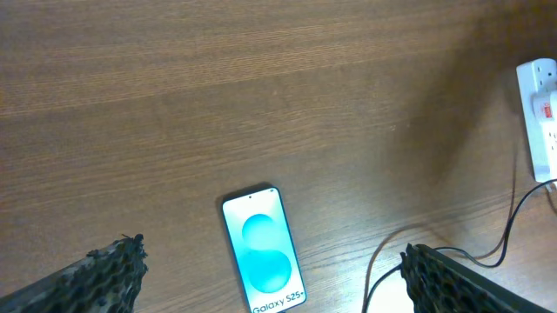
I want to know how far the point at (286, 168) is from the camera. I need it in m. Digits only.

0.37

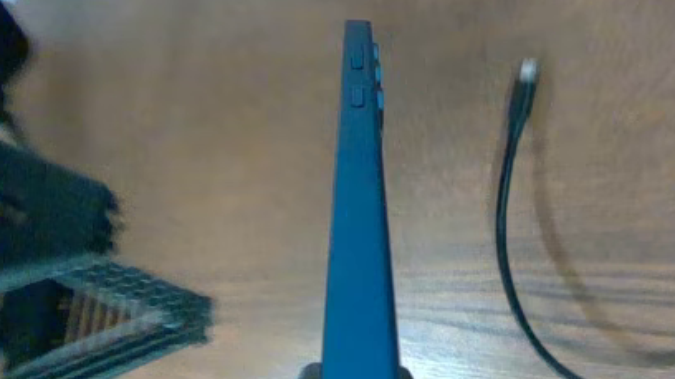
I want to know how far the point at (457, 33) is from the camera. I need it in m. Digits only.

0.25

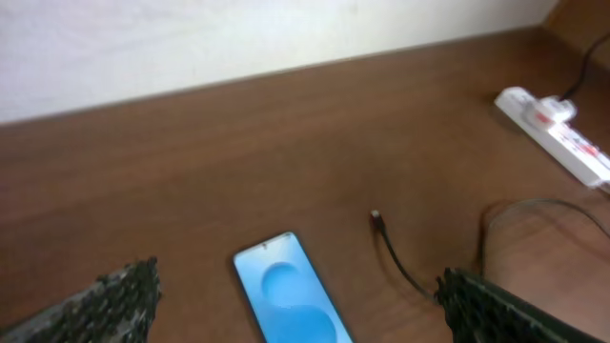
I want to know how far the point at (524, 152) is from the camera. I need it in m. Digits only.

0.50

